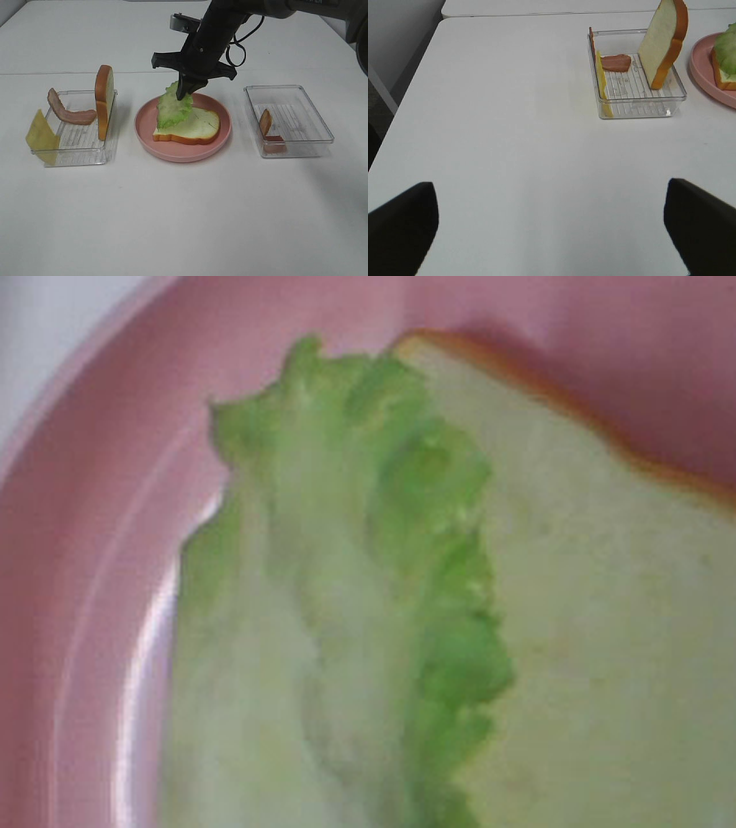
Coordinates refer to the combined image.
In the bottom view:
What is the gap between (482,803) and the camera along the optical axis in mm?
178

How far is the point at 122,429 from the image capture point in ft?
0.669

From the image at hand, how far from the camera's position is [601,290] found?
19.0cm

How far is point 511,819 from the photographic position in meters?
0.176

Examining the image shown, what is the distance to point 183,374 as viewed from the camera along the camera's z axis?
0.202 meters

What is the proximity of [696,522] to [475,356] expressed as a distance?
0.040m

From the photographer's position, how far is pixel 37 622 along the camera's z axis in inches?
8.36

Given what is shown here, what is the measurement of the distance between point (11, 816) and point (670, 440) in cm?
12.4

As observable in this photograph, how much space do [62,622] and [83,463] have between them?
0.093 ft

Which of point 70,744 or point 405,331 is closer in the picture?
point 405,331

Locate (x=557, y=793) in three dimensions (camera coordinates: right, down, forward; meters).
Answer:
(0.026, 0.033, 0.174)

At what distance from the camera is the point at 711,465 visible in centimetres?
18.8

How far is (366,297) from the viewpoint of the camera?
198 millimetres

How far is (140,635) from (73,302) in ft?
0.196

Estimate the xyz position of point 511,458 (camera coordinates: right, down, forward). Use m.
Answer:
(0.020, -0.013, 0.181)

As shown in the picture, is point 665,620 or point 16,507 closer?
point 665,620
